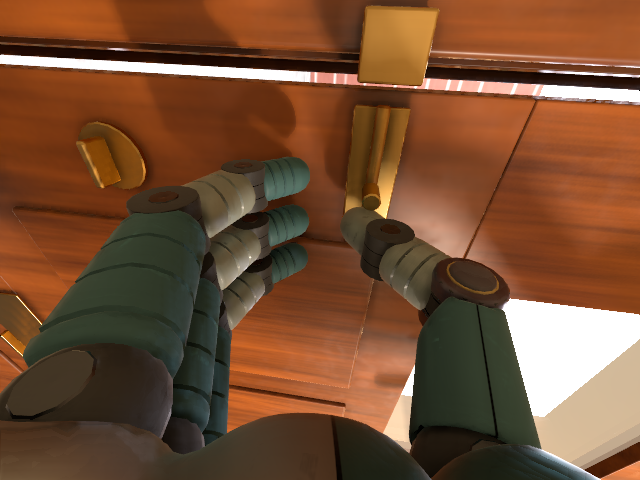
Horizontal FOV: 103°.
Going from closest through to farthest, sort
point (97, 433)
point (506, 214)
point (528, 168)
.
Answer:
point (97, 433) < point (528, 168) < point (506, 214)

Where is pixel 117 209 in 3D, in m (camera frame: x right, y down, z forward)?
(-0.211, -0.032, 0.267)

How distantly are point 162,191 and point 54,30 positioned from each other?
19.1 cm

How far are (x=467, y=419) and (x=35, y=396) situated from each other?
0.329 feet

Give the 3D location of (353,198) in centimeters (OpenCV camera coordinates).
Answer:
(2.9, -3.6, 22.1)

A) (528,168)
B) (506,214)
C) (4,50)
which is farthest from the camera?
(4,50)

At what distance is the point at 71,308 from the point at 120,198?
0.824 ft

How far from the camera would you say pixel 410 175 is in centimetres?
20.8

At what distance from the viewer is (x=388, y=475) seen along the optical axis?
0.034 m

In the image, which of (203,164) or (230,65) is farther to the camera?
(230,65)

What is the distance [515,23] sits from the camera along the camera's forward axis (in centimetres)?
15.2

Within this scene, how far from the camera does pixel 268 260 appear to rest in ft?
0.643

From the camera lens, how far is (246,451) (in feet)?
0.121

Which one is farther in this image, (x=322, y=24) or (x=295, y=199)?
(x=295, y=199)

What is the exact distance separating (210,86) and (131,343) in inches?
7.69

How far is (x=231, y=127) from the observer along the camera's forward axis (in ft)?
0.673

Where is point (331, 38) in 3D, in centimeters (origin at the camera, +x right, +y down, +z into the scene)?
(0.8, -13.2, 16.7)

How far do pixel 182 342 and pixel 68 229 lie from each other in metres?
0.321

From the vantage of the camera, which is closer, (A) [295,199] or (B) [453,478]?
(B) [453,478]

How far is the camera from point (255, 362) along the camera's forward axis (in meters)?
0.386

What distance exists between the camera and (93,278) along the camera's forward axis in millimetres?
69

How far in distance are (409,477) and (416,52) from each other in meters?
0.184

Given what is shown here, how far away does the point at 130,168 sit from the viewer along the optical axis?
0.231 metres
